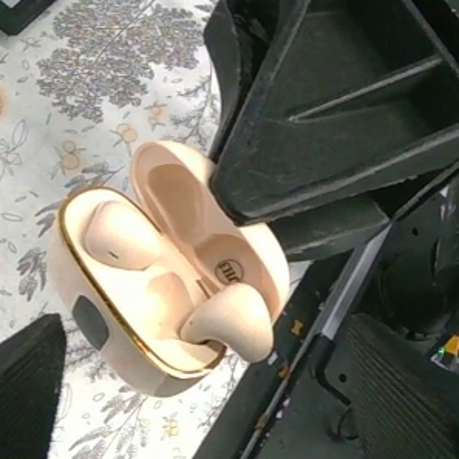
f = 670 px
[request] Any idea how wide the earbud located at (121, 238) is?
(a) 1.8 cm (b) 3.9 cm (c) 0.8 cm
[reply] (a) 1.8 cm
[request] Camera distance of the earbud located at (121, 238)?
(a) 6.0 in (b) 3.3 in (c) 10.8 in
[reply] (a) 6.0 in
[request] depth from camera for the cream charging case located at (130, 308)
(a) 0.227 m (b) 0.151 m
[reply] (b) 0.151 m
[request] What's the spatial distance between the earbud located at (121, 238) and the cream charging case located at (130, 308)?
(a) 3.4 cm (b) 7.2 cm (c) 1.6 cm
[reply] (c) 1.6 cm
